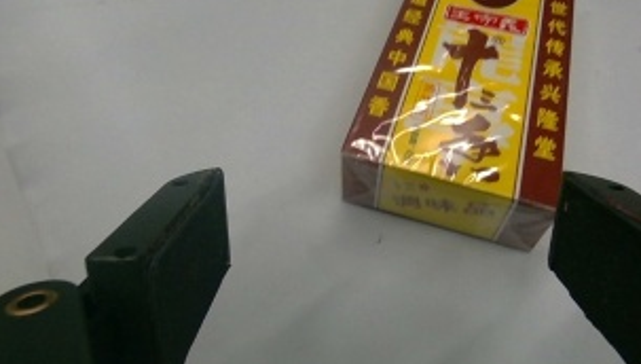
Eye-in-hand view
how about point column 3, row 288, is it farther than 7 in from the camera No
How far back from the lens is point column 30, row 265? About 0.139 m.
